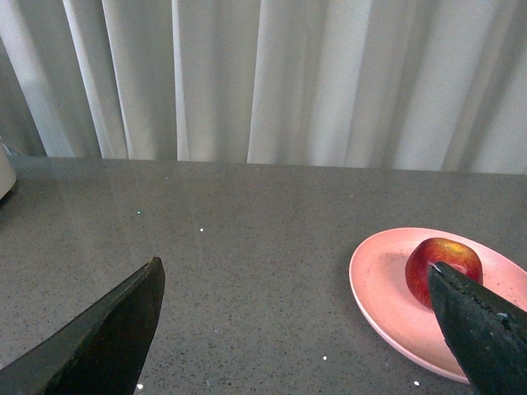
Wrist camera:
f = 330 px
tcp to the apple seen at (458, 255) along the approach axis, how far
a. 75.4 cm
b. 38.4 cm
c. 19.6 cm
d. 147.8 cm
Answer: c
From the jaws, how far left or right is the apple seen at (458, 255)?
a. 20.1 cm left
b. 20.1 cm right
Answer: b
